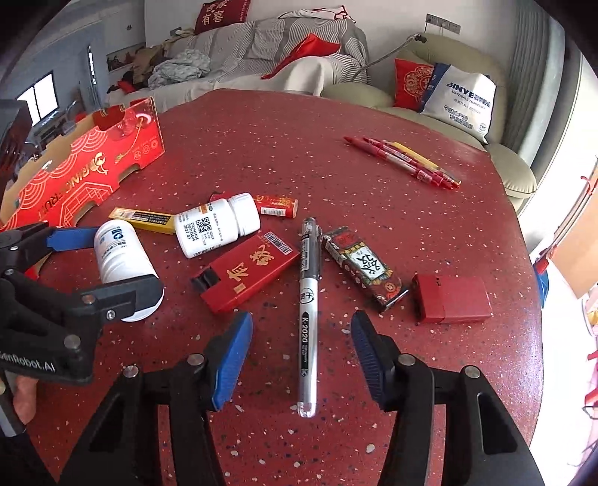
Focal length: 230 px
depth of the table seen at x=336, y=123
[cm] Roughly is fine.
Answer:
Roughly 34 cm
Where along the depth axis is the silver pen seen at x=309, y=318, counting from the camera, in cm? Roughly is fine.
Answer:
Roughly 12 cm
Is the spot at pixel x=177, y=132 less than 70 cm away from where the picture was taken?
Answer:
Yes
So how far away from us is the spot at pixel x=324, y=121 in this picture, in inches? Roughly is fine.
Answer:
Roughly 13 in
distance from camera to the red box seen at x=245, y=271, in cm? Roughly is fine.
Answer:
Roughly 14 cm
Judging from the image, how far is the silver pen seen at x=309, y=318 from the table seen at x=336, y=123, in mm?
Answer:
Roughly 337 mm
